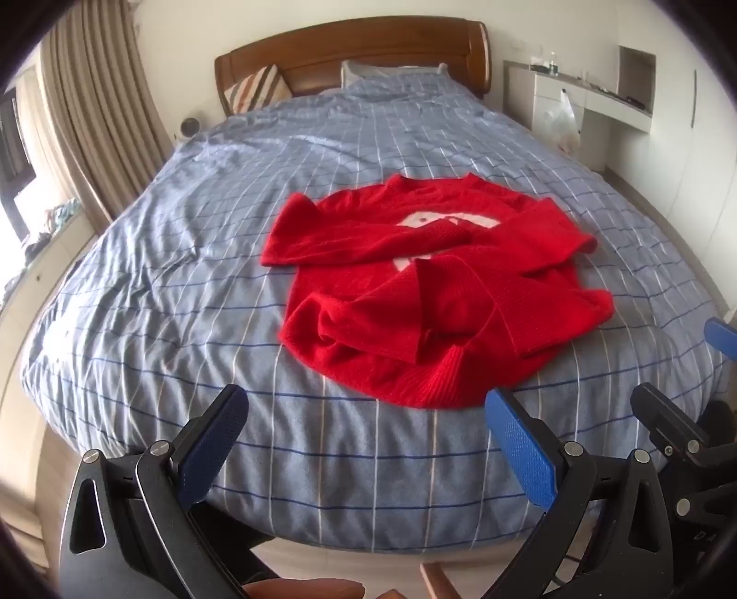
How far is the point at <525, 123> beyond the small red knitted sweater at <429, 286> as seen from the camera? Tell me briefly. About 106.1 centimeters.
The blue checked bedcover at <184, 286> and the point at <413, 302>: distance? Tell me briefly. About 33.0 centimeters.
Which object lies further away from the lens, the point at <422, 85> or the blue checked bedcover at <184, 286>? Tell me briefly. The point at <422, 85>, by depth.
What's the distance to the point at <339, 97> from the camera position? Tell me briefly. Around 115.5 centimeters.
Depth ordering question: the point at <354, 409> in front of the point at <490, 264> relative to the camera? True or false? true
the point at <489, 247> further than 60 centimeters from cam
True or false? false
